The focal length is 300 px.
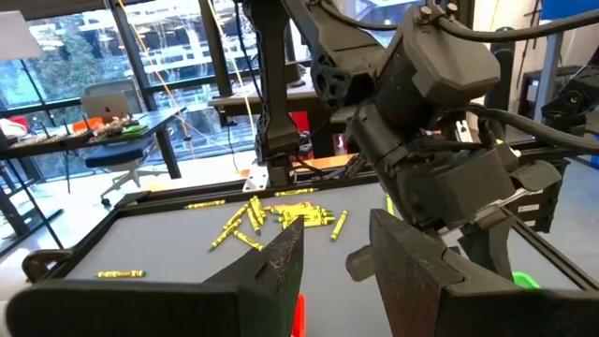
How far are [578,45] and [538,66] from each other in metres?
0.607

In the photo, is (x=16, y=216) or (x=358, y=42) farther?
(x=16, y=216)

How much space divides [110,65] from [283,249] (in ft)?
12.447

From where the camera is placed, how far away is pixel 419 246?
0.243 feet

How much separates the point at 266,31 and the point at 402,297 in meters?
0.487

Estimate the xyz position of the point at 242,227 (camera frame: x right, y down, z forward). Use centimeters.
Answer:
(-10.9, 10.2, 55.9)

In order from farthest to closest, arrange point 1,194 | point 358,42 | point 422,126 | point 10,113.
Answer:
point 10,113 > point 1,194 > point 358,42 > point 422,126

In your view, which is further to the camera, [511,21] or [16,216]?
[511,21]

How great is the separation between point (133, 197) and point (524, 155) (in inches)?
34.15

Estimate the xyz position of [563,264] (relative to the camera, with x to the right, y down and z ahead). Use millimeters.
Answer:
(329, 117, 378)

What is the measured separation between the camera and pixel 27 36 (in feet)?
8.343

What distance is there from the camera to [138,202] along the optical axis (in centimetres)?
69.1

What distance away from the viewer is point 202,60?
10.430ft

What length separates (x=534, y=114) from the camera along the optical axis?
97.95 inches

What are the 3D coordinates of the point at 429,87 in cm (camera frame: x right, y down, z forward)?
(8.2, -5.4, 19.5)

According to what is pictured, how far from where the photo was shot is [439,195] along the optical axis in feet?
0.664

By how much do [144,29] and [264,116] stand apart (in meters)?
3.174

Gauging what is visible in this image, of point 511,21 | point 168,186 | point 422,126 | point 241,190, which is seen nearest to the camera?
point 422,126

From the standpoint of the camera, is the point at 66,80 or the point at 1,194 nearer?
the point at 1,194

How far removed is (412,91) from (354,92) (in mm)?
79

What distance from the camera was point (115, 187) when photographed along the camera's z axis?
294.0 centimetres

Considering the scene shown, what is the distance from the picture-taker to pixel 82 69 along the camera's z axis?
307.1 cm

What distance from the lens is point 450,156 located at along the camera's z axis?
9.37 inches
